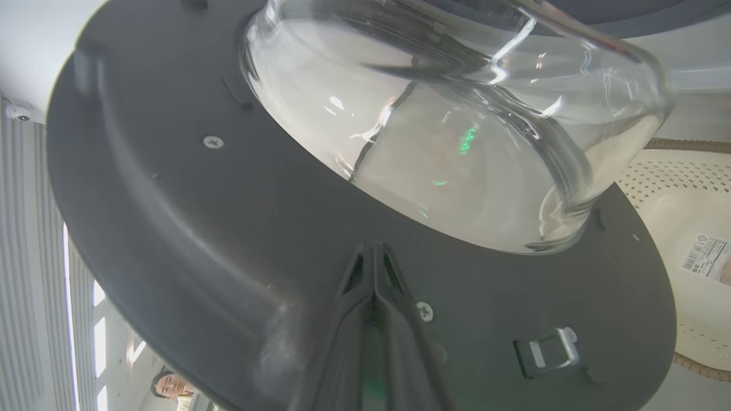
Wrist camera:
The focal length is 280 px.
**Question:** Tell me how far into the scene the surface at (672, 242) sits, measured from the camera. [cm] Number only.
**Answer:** 38.4

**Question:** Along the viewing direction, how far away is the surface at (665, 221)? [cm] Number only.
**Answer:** 39.4

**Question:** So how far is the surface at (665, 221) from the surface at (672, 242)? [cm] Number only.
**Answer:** 3.2

